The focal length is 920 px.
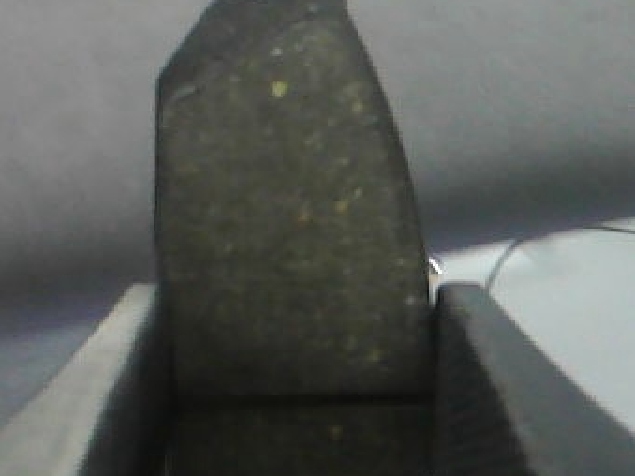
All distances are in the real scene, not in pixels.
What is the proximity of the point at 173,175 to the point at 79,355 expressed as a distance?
0.087 feet

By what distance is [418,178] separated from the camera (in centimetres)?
60.6

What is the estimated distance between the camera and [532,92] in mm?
694

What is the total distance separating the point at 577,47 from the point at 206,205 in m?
0.697

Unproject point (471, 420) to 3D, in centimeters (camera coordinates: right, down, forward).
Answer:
(1.6, 1.9, 10.1)

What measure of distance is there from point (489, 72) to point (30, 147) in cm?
34.9

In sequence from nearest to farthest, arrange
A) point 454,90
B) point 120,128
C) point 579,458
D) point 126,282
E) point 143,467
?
point 579,458 → point 143,467 → point 126,282 → point 120,128 → point 454,90

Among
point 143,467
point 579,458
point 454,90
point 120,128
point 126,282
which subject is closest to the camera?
point 579,458

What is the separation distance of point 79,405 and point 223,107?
0.141ft

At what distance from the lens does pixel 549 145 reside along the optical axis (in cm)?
66.0

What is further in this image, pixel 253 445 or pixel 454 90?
pixel 454 90

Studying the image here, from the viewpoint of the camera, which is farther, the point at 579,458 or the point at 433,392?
the point at 433,392

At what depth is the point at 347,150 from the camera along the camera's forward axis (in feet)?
0.386

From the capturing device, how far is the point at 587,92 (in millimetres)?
708

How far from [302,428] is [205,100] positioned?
0.043 m

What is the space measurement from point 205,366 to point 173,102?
1.33 inches

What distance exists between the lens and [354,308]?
117 millimetres

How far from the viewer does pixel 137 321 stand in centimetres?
11.0

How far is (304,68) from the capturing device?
11.7cm

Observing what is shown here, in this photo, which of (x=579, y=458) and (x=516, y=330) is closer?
(x=579, y=458)

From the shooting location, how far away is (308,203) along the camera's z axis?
0.384ft

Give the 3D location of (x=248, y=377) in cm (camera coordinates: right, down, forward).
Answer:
(-0.9, 1.7, 11.6)

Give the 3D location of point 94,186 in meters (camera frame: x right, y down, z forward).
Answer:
(-0.130, -0.030, 0.539)
